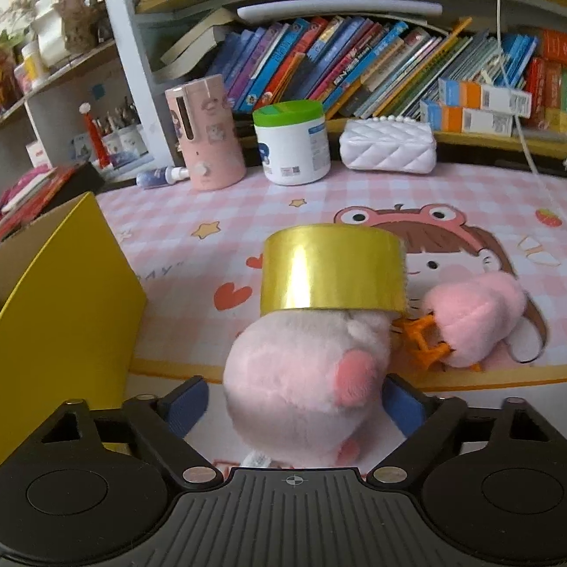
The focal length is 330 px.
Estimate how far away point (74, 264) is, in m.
0.177
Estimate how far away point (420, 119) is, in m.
0.432
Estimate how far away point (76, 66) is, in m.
0.424
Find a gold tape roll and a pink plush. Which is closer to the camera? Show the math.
Gold tape roll: at (332, 271), depth ≈ 15.1 cm
Pink plush: at (304, 388), depth ≈ 11.9 cm
Depths: 11.9 < 15.1
Closer: pink plush
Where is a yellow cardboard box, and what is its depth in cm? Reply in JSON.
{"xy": [42, 314], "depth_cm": 14.0}
